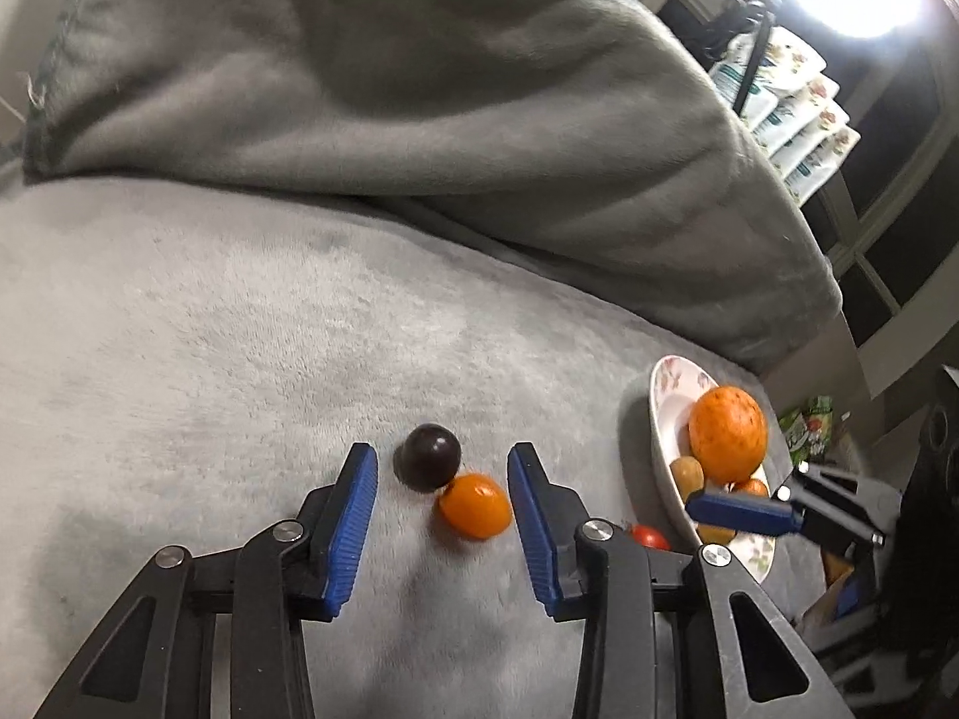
[INFO] the dark round fruit @ (430, 466) width estimate: 27 millimeters.
[INFO] the dark round fruit @ (430, 466) depth from viewpoint: 142 millimeters.
[INFO] which nearer the small orange fruit @ (475, 506) vs the thick grey cushion: The small orange fruit.
